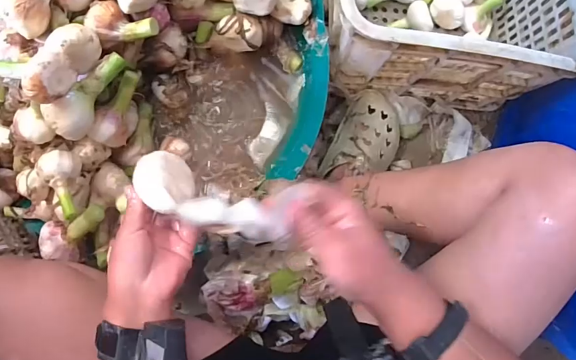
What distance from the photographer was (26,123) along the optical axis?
0.399m

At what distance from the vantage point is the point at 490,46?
0.398 m

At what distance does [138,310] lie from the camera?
1.053ft

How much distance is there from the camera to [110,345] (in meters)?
0.303

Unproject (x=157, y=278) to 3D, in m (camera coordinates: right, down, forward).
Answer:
(-0.110, 0.088, 0.340)

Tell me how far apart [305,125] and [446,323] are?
1.017 feet

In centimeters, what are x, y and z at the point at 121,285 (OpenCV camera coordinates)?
(-14.0, 9.5, 32.9)

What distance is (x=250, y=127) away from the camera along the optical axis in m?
0.555

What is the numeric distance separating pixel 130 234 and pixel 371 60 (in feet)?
1.160

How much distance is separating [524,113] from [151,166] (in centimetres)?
60.1

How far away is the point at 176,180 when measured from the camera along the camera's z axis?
35.5 centimetres

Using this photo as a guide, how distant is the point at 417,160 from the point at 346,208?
0.435 meters

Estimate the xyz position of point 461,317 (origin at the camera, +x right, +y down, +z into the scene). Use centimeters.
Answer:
(15.0, 11.3, 30.9)

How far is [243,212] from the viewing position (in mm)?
305

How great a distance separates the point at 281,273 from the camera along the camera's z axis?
1.950 feet

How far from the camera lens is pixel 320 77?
52.2cm
